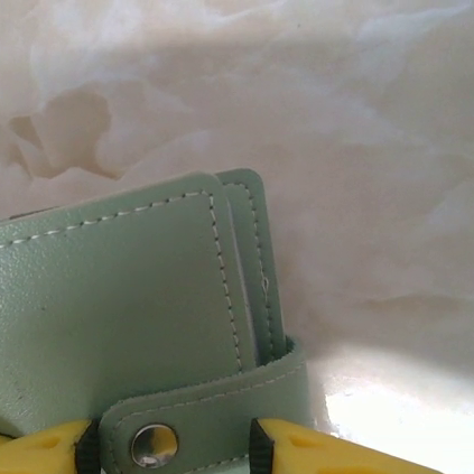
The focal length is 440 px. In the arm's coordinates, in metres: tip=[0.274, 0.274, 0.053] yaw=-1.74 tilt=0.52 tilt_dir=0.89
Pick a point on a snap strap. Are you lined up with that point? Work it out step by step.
Snap strap: pixel (206, 409)
Where the gripper would land: (176, 440)
Offset right in the picture ~ 0.006 m
Offset up in the picture ~ 0.007 m
Picture right, in the arm's axes = (cos(yaw), sin(yaw)) = (cos(-1.74), sin(-1.74)) = (-0.168, -0.986)
Picture up, in the arm's axes = (-sin(yaw), cos(yaw)) = (0.986, -0.168)
Move = offset right * picture right + offset up * picture up = 0.006 * (-0.168, -0.986) + 0.007 * (0.986, -0.168) = (0.006, -0.007) m
Goal = tip + move = (0.274, 0.274) + (0.006, -0.007) = (0.280, 0.267) m
Distance to move = sqrt(0.006**2 + (-0.007)**2) = 0.009 m
Lined up (within 0.02 m)? 0.009 < 0.02, so yes
